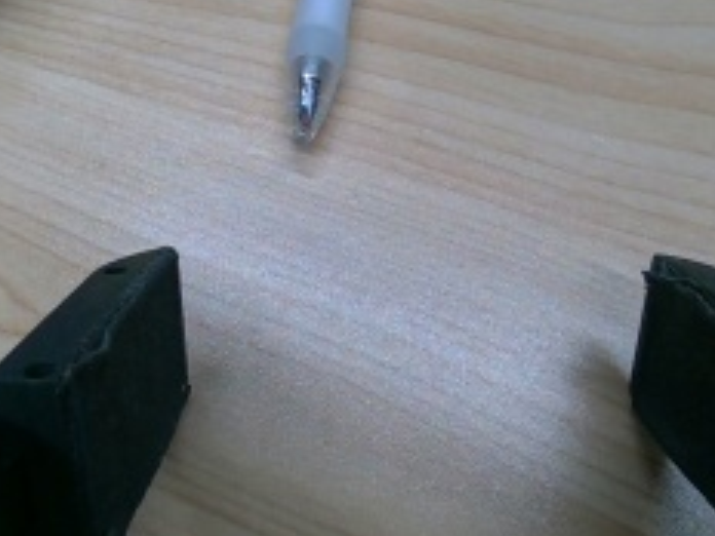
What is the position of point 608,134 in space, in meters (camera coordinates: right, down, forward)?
(0.049, -0.026, 0.130)

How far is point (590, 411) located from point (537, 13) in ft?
0.288

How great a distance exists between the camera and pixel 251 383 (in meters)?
0.106

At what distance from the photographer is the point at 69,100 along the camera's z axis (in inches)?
5.23

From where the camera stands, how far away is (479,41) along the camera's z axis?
14.1 centimetres

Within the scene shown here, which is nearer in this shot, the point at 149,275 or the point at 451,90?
the point at 149,275

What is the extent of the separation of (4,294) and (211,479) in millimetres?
49

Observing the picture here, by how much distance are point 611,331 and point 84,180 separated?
0.097m

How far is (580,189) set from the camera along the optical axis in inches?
4.87

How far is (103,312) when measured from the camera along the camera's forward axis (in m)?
0.073

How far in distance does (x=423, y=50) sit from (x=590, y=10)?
0.128ft

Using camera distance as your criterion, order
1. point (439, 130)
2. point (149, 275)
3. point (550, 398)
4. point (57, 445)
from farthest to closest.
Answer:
point (439, 130), point (550, 398), point (149, 275), point (57, 445)

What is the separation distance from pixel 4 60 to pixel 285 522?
0.359ft

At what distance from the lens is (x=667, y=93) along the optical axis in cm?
13.5

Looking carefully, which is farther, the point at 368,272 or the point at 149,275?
the point at 368,272

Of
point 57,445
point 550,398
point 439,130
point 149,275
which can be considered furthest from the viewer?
point 439,130

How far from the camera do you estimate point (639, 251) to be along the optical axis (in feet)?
0.387

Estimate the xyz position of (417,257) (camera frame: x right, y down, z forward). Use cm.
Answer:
(1.0, -0.2, 11.7)

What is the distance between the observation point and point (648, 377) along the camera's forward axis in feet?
0.300

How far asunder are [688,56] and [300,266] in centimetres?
9.4

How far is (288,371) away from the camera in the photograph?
0.351 ft

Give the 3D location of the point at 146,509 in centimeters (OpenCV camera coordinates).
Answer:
(-3.1, 3.5, 9.7)

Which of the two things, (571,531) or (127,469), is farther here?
(571,531)
